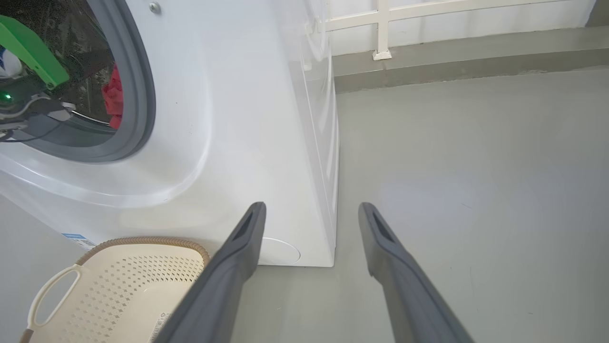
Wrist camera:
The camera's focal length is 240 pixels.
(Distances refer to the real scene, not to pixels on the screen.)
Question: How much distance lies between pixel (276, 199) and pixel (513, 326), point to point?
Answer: 37 centimeters

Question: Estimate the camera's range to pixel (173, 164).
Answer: 29 centimeters

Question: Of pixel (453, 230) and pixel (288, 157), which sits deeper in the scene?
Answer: pixel (453, 230)

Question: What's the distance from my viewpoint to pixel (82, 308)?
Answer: 38 centimeters

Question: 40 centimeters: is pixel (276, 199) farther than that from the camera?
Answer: nope

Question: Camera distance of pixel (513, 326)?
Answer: 31 centimeters

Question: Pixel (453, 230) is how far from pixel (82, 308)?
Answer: 67 centimeters

